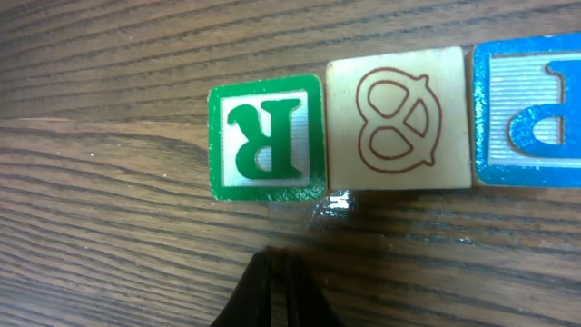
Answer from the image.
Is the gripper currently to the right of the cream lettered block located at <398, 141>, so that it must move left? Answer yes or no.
No.

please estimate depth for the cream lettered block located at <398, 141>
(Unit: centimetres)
6.4

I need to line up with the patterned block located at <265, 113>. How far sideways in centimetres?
left 0.5

